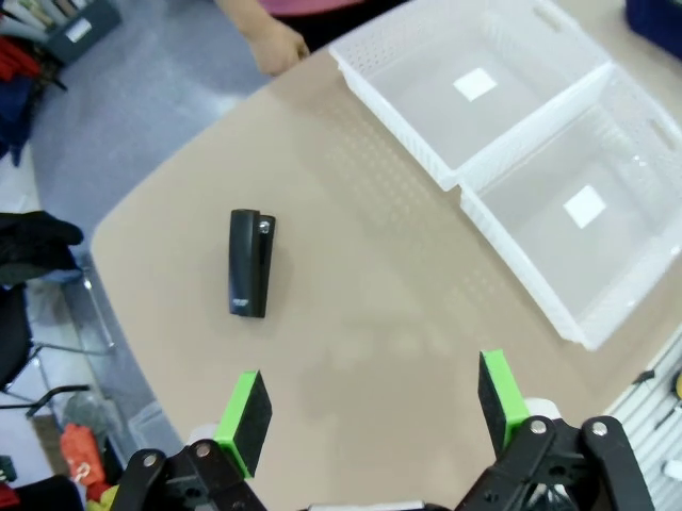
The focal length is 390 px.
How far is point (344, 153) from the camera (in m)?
0.45
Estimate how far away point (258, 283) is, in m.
0.41
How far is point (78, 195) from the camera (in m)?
1.64
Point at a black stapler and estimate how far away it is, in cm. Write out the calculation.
Position in the image: (252, 229)
Edge pixels: (242, 316), (254, 210)
Apparent size = √((254 - 242)² + (316 - 210)²) = 107 px
Actual size ≈ 11.3 cm
Distance from the camera = focal length · actual size / apparent size = 390 · 11.3 / 107 = 41.2 cm
